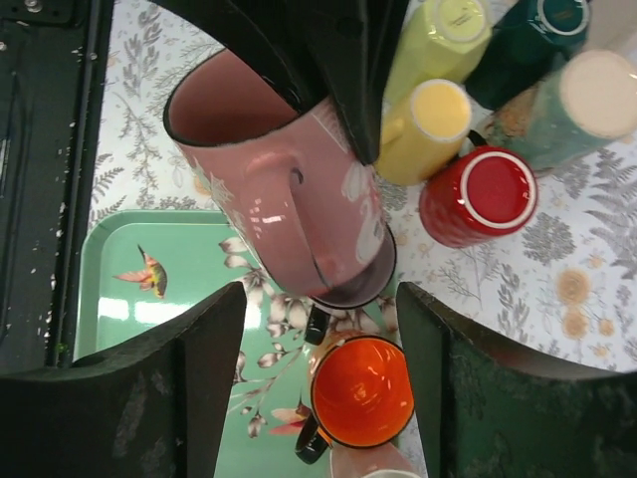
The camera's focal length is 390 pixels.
Is the orange mug at (361, 390) to the gripper's left or to its right? right
how far do the fingers have to go forward to get to the orange mug at (361, 390) approx. 54 mm
